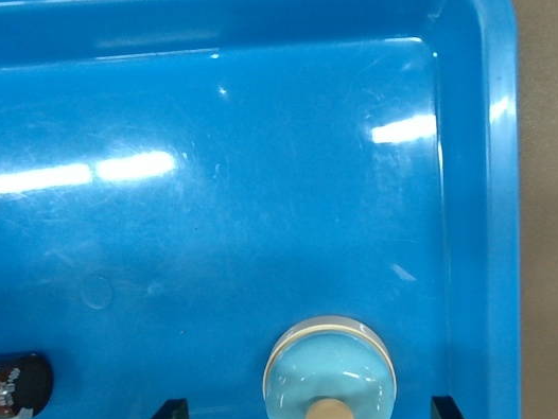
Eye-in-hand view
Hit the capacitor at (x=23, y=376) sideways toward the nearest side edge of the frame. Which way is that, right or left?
left
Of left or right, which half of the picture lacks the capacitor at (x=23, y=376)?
right
